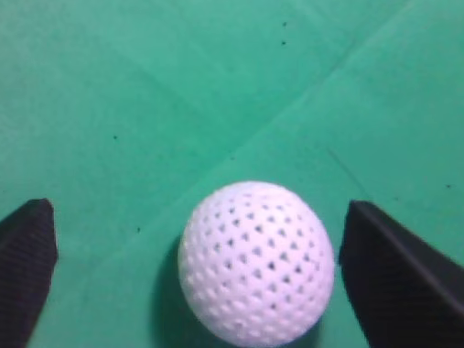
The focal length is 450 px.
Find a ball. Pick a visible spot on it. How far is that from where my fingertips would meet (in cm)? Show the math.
Where the fingertips would meet: at (201, 235), depth ≈ 12.0 cm
Ball: at (257, 265), depth ≈ 10.2 cm
Forward = object depth - fingertip depth = 10.2 - 12.0 = -1.8 cm
Right of the fingertips ≈ 1.2 cm
Down from the fingertips ≈ 0.2 cm
Total distance = √(forward² + right² + down²) = √((-1.8)² + 1.2² + 0.2²) = 2.2 cm
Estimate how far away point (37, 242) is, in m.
0.107
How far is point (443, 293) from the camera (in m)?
0.078
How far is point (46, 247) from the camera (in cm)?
11.2
